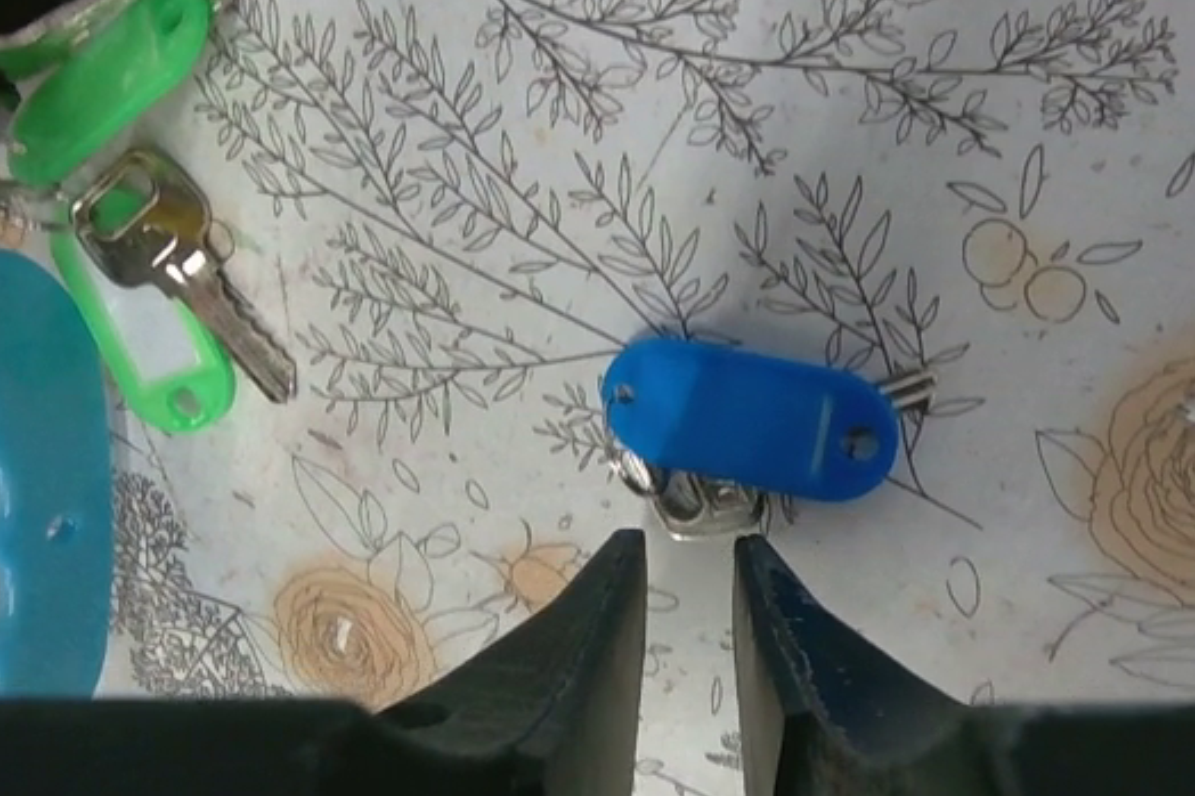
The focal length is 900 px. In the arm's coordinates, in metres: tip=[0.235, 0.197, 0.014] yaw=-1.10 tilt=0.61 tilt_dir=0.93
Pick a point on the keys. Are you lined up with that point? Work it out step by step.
Keys: at (749, 425)
Going straight down, the gripper lands at: (702, 532)
Error right in the picture ≈ 0.010 m
Error up in the picture ≈ 0.023 m
Picture right, in the arm's axes = (cos(yaw), sin(yaw)) = (cos(-1.10), sin(-1.10)) = (0.454, -0.891)
Picture up, in the arm's axes = (-sin(yaw), cos(yaw)) = (0.891, 0.454)
Move = error right * picture right + error up * picture up = 0.010 * (0.454, -0.891) + 0.023 * (0.891, 0.454) = (0.025, 0.002) m
Target = tip + move = (0.235, 0.197) + (0.025, 0.002) = (0.260, 0.199) m
Length of the move = sqrt(0.025^2 + 0.002^2) = 0.025 m
Lined up (within 0.02 m)? 0.025 >= 0.02, so no
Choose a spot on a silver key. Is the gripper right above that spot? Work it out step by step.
Silver key: at (183, 261)
Going straight down, the gripper lands at: (702, 532)
Error right in the picture ≈ -0.101 m
Error up in the picture ≈ 0.045 m
Picture right, in the arm's axes = (cos(yaw), sin(yaw)) = (cos(-1.10), sin(-1.10)) = (0.454, -0.891)
Picture up, in the arm's axes = (-sin(yaw), cos(yaw)) = (0.891, 0.454)
Move = error right * picture right + error up * picture up = -0.101 * (0.454, -0.891) + 0.045 * (0.891, 0.454) = (-0.006, 0.110) m
Target = tip + move = (0.235, 0.197) + (-0.006, 0.110) = (0.229, 0.307) m
Length of the move = sqrt((-0.006)^2 + 0.110^2) = 0.110 m
Lined up (within 0.02 m)? 0.110 >= 0.02, so no
